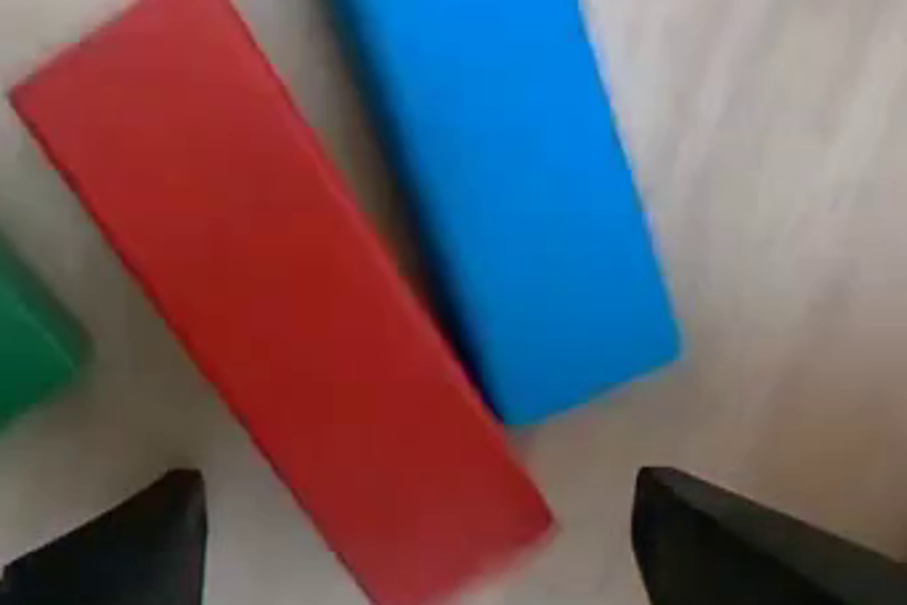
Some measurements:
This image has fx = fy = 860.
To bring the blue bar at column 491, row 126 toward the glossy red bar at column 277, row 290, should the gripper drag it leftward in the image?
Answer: yes
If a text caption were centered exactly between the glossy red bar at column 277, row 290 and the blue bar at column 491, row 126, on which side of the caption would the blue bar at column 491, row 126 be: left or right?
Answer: right
